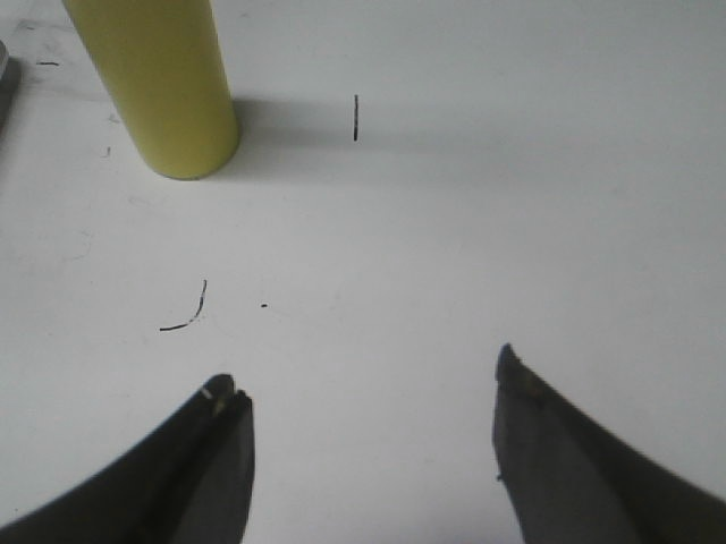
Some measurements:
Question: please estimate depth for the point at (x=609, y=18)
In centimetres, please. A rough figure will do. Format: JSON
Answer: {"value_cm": 43}

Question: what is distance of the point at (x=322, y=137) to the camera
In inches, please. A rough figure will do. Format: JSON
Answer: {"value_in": 14}

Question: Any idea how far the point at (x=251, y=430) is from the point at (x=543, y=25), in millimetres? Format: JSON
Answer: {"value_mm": 406}

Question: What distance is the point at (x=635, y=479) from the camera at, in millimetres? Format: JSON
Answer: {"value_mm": 72}

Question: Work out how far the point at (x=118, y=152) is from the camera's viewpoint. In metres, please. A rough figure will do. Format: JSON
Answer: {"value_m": 0.35}

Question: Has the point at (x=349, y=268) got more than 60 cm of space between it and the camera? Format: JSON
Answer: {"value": false}

